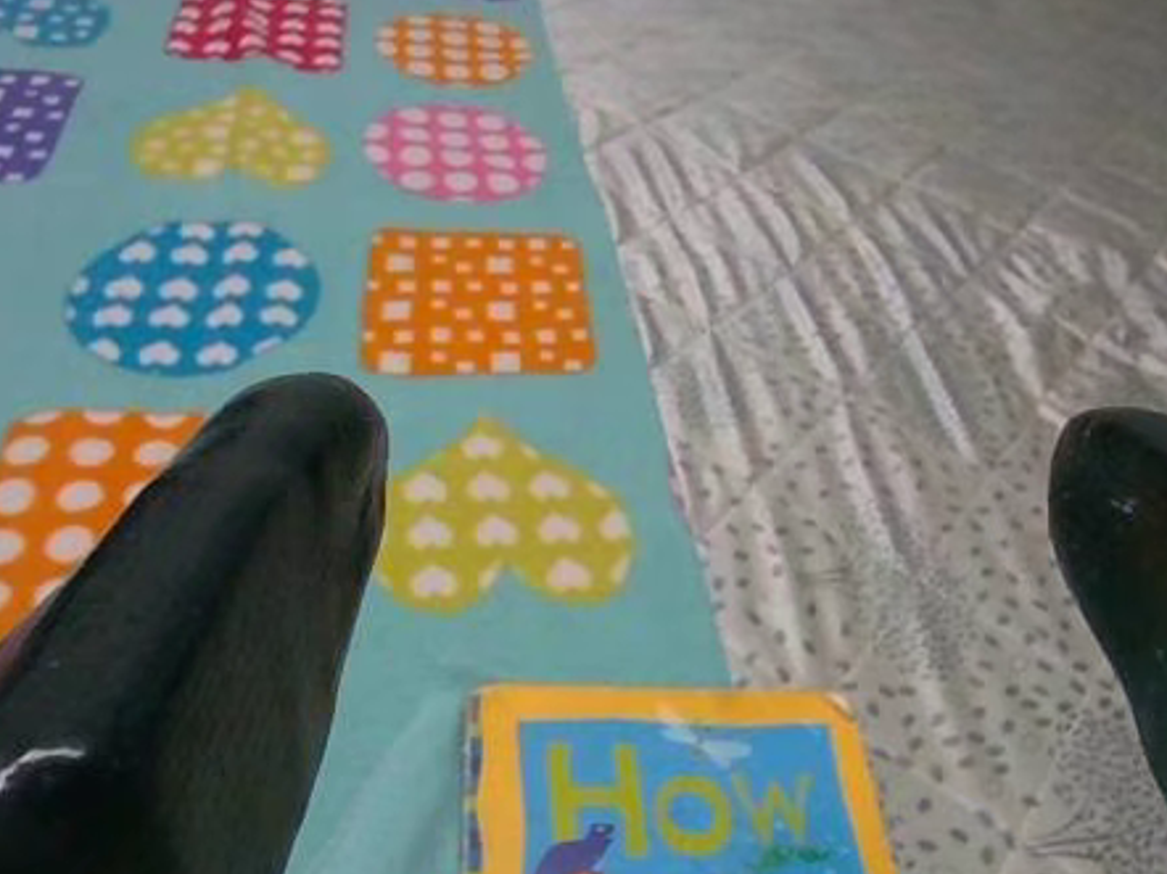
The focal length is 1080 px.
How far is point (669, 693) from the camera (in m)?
0.43
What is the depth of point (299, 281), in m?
0.60
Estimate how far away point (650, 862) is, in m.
0.38
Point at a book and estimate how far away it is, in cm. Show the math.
Location: (679, 848)
Edge pixels: (466, 846), (885, 846)
Size in pixels = 885 − 466 = 419 px
Real size ≈ 15.5 cm
Depth = focal length × real size ÷ size in pixels = 1080 × 15.5 ÷ 419 = 40.0 cm
